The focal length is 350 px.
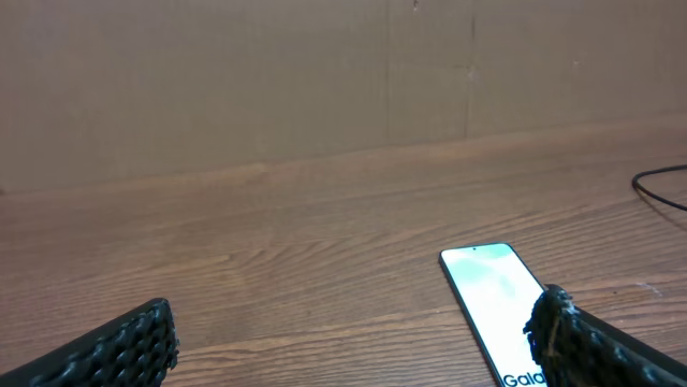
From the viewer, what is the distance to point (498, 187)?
1.572 ft

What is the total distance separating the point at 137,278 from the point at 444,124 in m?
0.52

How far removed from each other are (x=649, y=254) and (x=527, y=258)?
0.392ft

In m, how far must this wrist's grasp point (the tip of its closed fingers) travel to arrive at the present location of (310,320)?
0.23

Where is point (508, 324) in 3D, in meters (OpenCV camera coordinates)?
(0.131, 0.104, 0.278)

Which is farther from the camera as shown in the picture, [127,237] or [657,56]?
[657,56]

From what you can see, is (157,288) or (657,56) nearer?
(157,288)

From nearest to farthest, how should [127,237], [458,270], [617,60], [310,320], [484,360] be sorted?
1. [484,360]
2. [310,320]
3. [458,270]
4. [127,237]
5. [617,60]

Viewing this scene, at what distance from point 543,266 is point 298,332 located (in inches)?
9.64

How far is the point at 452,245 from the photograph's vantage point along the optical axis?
14.94 inches

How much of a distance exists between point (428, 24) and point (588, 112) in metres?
0.36

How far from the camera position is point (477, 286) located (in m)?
0.32

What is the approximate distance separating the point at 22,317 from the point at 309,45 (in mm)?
476

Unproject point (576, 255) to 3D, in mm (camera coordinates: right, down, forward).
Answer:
(236, 62, 352)

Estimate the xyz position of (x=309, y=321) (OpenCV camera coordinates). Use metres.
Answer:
(-0.031, 0.112, 0.305)

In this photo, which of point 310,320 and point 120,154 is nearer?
point 310,320

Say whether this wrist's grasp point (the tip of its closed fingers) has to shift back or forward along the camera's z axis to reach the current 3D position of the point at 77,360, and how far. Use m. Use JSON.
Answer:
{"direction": "back", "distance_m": 0.034}

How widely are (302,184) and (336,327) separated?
0.27 m

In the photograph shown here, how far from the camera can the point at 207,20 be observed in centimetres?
49.9

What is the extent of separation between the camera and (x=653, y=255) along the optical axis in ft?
1.13

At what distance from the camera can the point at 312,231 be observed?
42.3 centimetres

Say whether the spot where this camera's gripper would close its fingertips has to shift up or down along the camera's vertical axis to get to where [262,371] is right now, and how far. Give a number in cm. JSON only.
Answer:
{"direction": "down", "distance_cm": 10.3}

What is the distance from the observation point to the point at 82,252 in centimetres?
42.2

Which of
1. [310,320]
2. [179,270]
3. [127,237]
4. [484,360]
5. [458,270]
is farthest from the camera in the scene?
[127,237]

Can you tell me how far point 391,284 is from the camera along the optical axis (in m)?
0.34

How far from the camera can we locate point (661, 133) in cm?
59.5

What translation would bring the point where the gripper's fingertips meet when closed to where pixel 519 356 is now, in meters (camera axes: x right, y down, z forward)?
(0.129, 0.085, 0.158)
